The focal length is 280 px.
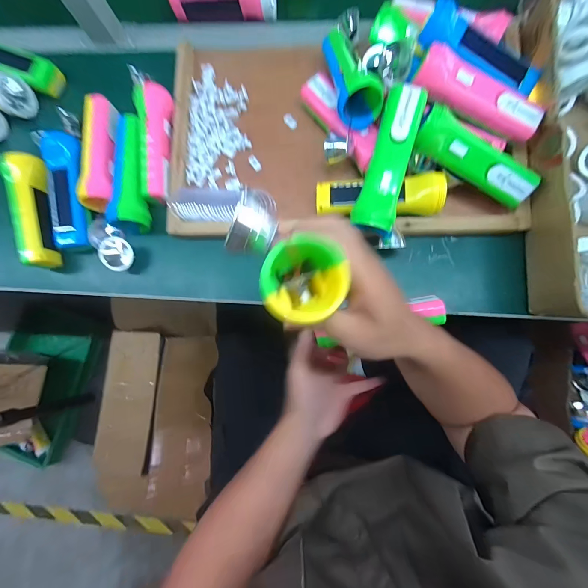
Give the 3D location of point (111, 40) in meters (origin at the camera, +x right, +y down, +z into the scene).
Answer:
(-0.289, -0.400, 0.443)

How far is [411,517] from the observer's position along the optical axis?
0.277m

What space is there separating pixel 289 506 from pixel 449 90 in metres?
0.511

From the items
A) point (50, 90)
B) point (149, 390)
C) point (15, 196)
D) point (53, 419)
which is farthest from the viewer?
point (53, 419)

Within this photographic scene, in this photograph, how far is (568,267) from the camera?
0.299m

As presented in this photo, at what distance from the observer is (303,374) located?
0.350 meters

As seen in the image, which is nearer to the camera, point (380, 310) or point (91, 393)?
point (380, 310)

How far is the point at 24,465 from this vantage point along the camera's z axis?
39.91 inches

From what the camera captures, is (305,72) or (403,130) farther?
(305,72)

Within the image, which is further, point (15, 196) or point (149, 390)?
point (149, 390)

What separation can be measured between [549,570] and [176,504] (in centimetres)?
81.2

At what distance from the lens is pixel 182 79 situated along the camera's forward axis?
417 mm

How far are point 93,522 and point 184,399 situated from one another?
2.517 feet

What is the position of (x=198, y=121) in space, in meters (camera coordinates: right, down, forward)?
(-0.141, -0.254, 0.413)

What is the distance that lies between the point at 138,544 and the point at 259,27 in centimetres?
160.1

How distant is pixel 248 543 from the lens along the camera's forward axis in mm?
282

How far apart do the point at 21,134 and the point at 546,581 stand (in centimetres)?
78.6

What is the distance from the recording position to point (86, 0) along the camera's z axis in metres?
0.397

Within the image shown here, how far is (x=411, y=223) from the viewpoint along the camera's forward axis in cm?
37.3

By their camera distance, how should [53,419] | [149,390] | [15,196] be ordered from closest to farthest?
[15,196] < [149,390] < [53,419]

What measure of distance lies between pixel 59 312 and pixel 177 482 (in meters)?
0.795

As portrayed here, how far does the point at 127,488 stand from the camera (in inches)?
30.72

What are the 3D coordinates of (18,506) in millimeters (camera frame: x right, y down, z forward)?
(-1017, 786, 1036)
